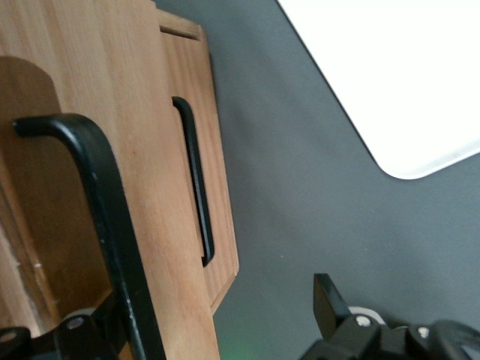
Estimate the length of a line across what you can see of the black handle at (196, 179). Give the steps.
Physical size ≈ 15.8 cm
Opposite edges: (181, 98), (211, 260)
Apparent size = √((211 - 181)² + (260 - 98)²) = 165 px
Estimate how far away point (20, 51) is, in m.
0.12
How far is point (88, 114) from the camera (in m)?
0.14
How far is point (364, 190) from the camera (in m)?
0.35
